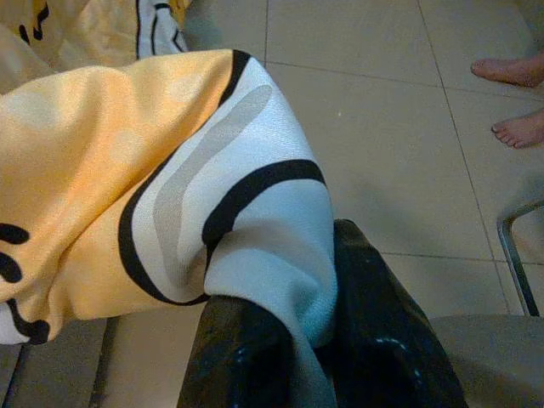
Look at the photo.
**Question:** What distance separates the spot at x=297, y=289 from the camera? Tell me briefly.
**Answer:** Around 6.0 cm.

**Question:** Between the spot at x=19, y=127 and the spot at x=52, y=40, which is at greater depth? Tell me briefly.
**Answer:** The spot at x=52, y=40 is further away.

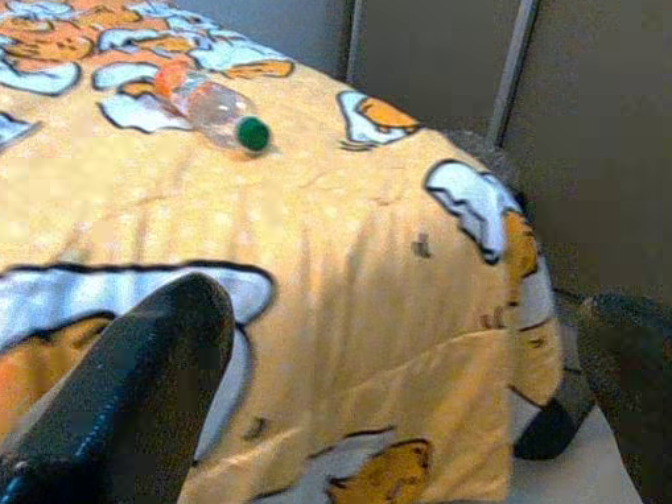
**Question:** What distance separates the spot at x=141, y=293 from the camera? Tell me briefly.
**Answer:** Around 37.6 cm.

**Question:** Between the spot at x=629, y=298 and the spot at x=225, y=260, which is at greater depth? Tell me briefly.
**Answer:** The spot at x=225, y=260 is further away.

